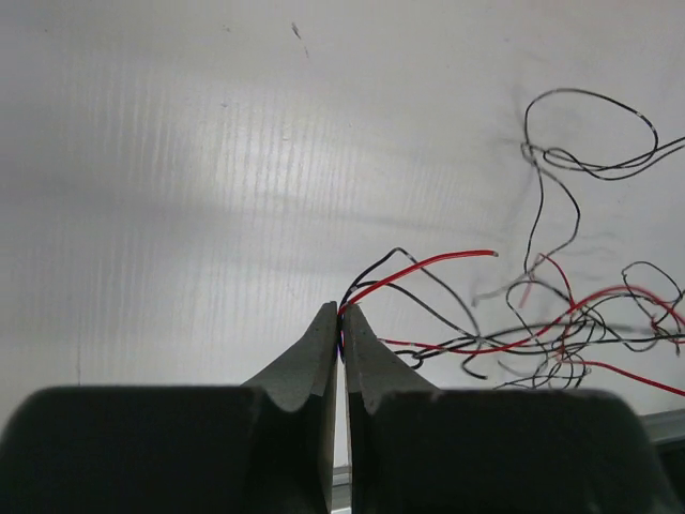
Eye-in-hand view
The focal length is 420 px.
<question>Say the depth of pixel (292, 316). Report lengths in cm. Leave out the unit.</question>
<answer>25.5</answer>
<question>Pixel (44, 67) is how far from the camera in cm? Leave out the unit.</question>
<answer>17.5</answer>
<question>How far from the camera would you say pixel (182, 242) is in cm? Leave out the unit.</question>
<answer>21.7</answer>
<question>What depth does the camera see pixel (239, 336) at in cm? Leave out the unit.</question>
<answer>24.6</answer>
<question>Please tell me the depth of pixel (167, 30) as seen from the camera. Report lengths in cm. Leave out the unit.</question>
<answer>18.7</answer>
